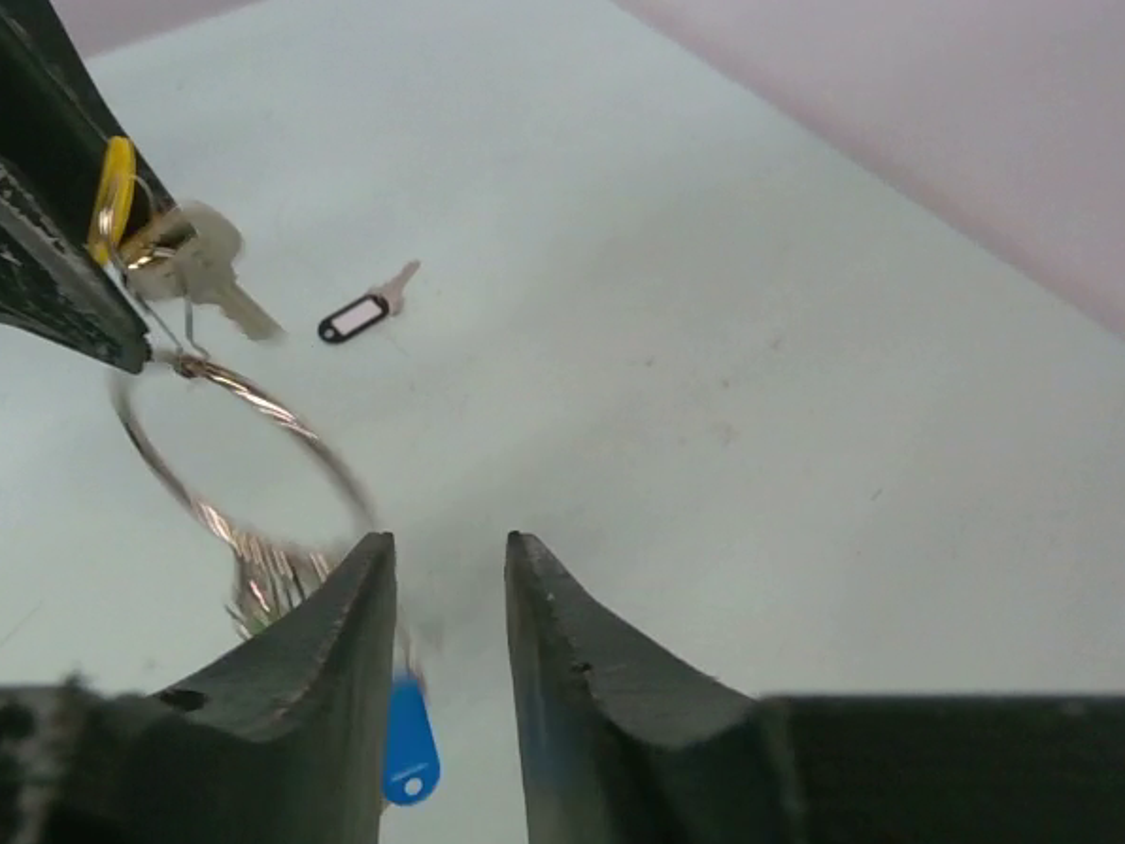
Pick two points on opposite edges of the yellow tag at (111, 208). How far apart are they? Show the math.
Actual span ≈ 2.4 cm
Endpoints: (101, 262), (126, 138)
Apparent span = √((126 - 101)² + (262 - 138)²) = 126 px
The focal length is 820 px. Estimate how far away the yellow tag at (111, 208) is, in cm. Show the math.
Distance = focal length × actual span / apparent span = 820 × 2.4 / 126 = 15.6 cm
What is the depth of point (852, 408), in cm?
48.6
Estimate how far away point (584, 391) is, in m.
0.483
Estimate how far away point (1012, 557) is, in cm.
43.5
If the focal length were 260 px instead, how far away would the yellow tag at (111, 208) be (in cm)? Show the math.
Distance = focal length × actual span / apparent span = 260 × 2.4 / 126 = 5.0 cm
